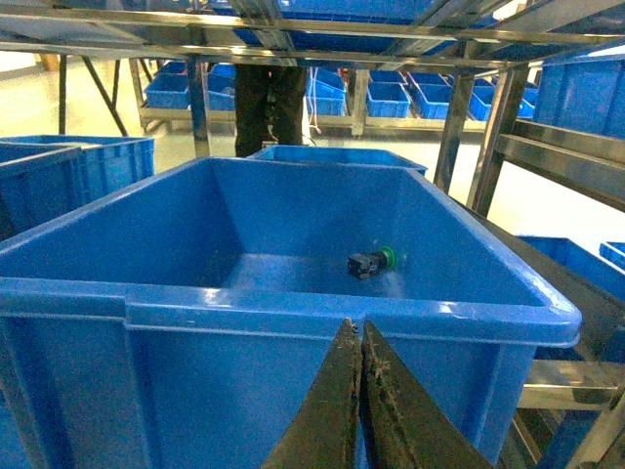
**Is it the case that the surface at column 597, row 368 is closer to the camera than the surface at column 460, row 111? (yes/no)**
yes

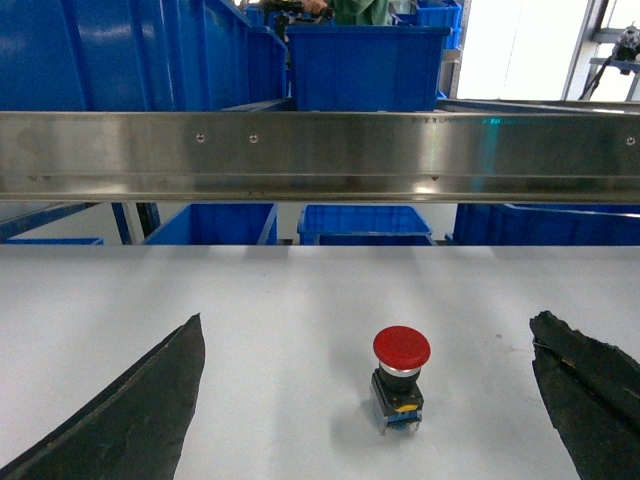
**Is it the case that the surface at column 453, row 314 is closer to the camera than the surface at column 552, row 236? (yes/no)**
yes

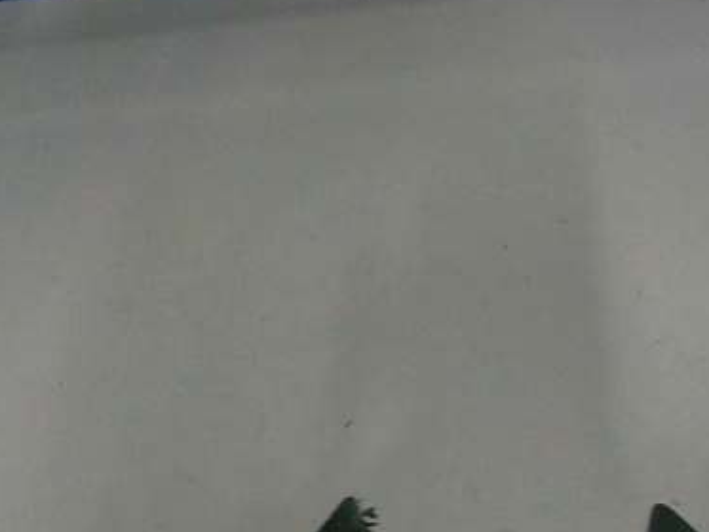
**Is it the case that the surface at column 344, row 31 is closer to the camera than the surface at column 149, row 259? (yes/no)**
no

